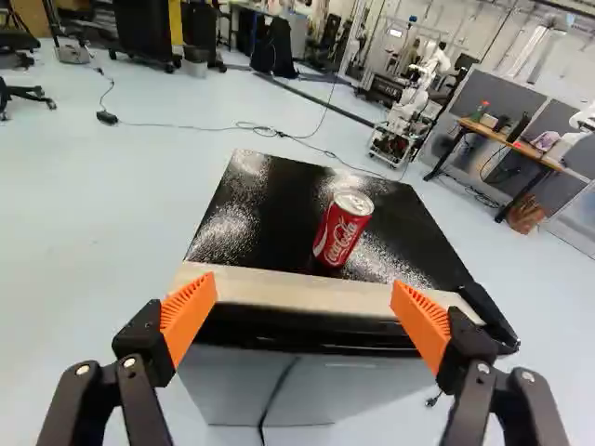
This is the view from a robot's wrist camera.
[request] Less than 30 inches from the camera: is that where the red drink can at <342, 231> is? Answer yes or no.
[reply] yes
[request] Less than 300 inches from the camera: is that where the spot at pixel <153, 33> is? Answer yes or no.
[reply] yes
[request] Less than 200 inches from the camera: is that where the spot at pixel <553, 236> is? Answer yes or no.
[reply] yes
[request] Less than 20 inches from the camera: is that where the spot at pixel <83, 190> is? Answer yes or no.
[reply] no
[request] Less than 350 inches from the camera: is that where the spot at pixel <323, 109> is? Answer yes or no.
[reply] yes
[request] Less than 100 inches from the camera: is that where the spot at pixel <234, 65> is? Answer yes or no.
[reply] no
